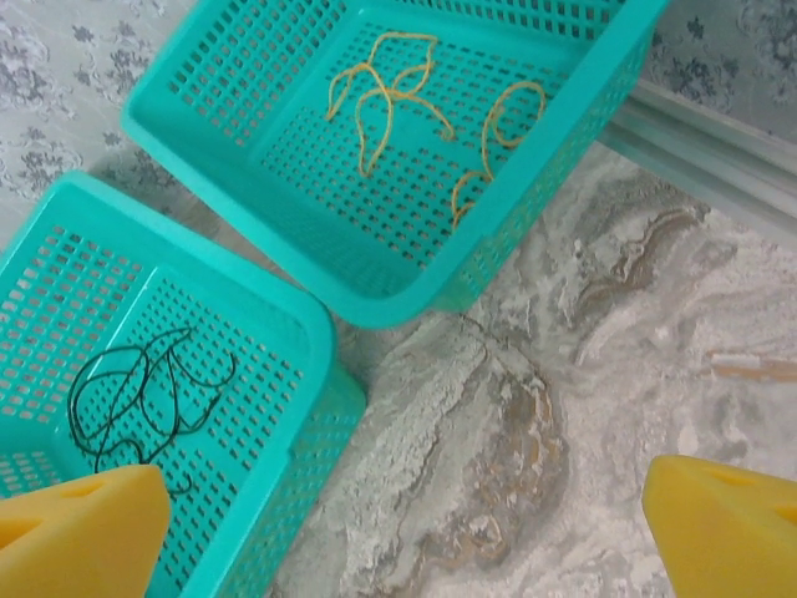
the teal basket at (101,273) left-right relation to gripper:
left
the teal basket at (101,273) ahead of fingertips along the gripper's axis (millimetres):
335
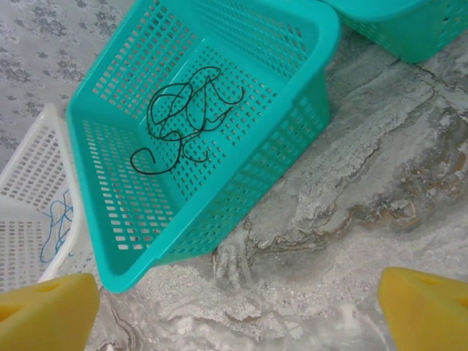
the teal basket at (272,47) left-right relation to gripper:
right
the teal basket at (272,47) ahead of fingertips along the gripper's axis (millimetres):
230
